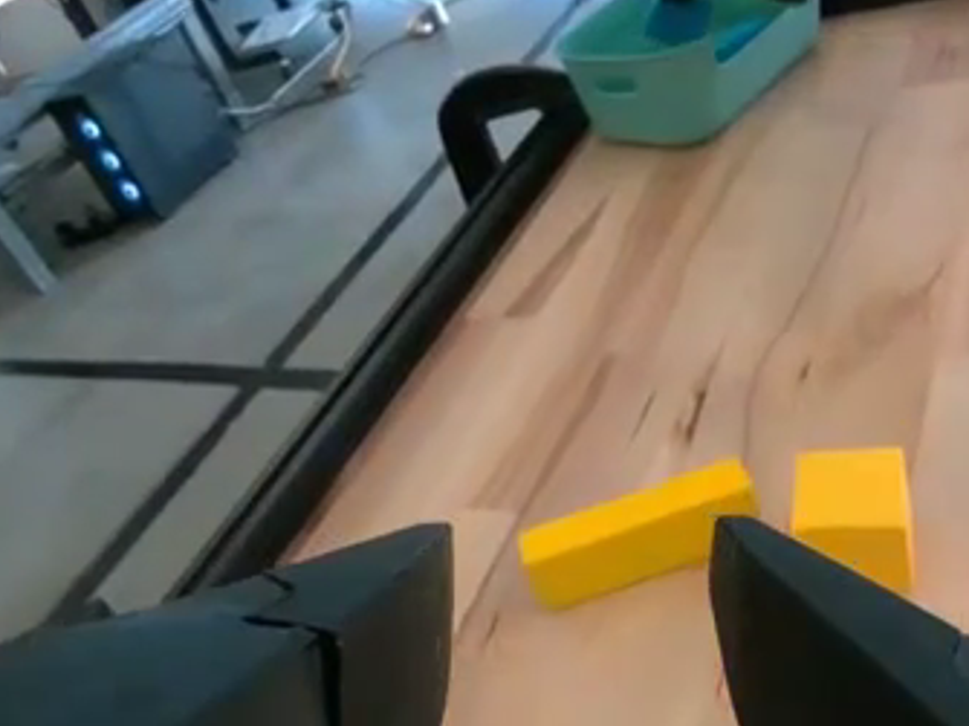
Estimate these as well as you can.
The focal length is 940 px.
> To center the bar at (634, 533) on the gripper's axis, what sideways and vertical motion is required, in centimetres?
Right 3.4 centimetres, down 8.4 centimetres.
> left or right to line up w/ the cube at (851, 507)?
Right.
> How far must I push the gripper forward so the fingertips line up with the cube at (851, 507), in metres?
About 0.139 metres.
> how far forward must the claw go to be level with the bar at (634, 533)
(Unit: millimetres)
About 165 millimetres.
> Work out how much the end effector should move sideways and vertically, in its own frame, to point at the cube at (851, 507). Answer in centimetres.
Right 9.0 centimetres, down 6.2 centimetres.
